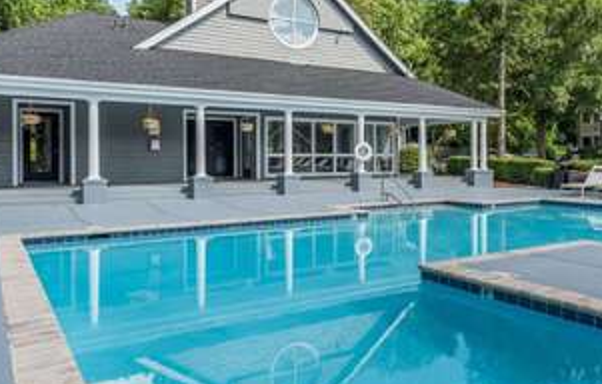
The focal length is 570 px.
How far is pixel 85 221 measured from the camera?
11.5 metres

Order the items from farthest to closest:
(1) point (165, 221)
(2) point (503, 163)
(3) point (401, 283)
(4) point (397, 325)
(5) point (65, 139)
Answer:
(2) point (503, 163) → (5) point (65, 139) → (1) point (165, 221) → (3) point (401, 283) → (4) point (397, 325)

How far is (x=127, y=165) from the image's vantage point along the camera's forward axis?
15.9 meters

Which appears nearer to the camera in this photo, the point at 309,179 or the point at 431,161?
the point at 309,179

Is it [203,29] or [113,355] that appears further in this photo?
[203,29]

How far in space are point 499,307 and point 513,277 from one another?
1.51 ft

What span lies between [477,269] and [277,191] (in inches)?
362

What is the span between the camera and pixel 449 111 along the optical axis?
17572mm

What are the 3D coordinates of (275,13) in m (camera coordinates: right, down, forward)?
(-0.79, -5.84, 18.32)

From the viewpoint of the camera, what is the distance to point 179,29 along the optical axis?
17.0 m

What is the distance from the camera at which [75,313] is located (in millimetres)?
6699

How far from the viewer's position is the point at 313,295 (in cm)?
726

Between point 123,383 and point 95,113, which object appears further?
point 95,113

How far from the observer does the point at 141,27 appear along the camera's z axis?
18522 millimetres

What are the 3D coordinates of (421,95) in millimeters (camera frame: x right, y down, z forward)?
(4012, -3229, 18298)

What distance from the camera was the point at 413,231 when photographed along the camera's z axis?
11955 millimetres

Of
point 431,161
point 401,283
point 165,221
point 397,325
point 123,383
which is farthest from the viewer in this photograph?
point 431,161

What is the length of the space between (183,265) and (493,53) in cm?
1909

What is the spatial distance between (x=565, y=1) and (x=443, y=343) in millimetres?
23409

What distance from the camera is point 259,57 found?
18.2 meters

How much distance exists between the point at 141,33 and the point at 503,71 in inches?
558

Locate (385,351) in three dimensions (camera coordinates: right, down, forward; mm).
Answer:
(799, 1463, 5307)

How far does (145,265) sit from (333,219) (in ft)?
17.4
